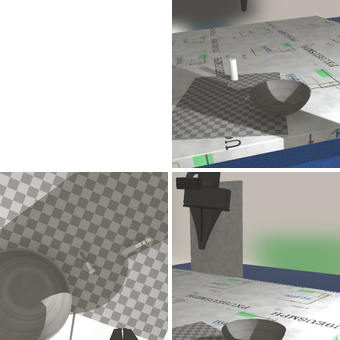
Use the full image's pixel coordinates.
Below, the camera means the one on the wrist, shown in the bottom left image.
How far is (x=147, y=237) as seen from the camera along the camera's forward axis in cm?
35.9

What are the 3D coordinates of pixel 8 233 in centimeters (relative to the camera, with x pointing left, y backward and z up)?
(12.1, -36.0, 3.7)

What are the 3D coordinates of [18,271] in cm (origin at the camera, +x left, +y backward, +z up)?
(10.6, -36.3, -2.5)

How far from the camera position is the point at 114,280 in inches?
14.49

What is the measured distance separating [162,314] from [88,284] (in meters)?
0.142

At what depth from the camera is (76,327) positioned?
379 millimetres

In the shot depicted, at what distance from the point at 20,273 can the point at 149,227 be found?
0.226 m

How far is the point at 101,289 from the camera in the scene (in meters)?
0.370

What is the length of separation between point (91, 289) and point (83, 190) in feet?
0.540

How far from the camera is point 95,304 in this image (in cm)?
37.4

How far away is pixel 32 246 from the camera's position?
0.363 m

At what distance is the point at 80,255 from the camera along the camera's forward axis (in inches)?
14.10

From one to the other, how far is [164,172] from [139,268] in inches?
6.51

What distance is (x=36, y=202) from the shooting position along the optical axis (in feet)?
1.161

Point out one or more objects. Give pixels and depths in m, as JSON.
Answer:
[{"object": "bowl", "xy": [18, 296], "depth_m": 0.369}, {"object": "bolt", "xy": [87, 263], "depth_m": 0.356}, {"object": "plug", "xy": [135, 247], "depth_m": 0.351}]
